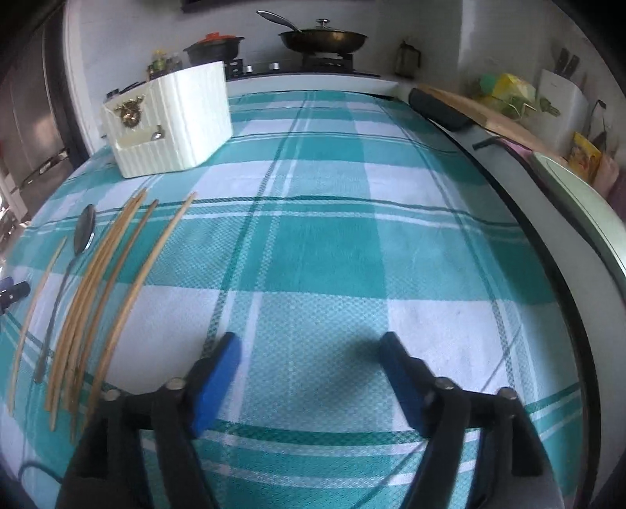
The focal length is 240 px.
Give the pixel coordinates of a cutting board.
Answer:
(481, 109)

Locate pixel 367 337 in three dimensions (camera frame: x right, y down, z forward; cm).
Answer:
(3.1, 3.5, 12.1)

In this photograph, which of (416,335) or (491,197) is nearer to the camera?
(416,335)

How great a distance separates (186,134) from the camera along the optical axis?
0.702ft

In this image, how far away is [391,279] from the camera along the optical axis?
143 mm

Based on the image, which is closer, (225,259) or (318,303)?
(318,303)

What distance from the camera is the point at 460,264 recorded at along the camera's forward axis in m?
0.150

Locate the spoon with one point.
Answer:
[80, 239]

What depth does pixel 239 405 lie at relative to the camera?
99mm

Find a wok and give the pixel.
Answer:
(324, 37)

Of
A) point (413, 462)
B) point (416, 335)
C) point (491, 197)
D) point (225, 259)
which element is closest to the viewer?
point (413, 462)

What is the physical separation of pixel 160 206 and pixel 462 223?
286mm

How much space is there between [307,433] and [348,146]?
0.293 metres

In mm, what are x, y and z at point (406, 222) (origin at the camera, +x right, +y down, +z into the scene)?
(77, -38, 176)

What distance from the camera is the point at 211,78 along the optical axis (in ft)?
0.676

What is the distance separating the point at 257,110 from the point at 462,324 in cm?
50.8

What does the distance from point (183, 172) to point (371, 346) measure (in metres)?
0.274

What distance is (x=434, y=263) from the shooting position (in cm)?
15.1

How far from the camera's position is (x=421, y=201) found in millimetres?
197

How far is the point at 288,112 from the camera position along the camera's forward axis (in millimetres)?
383
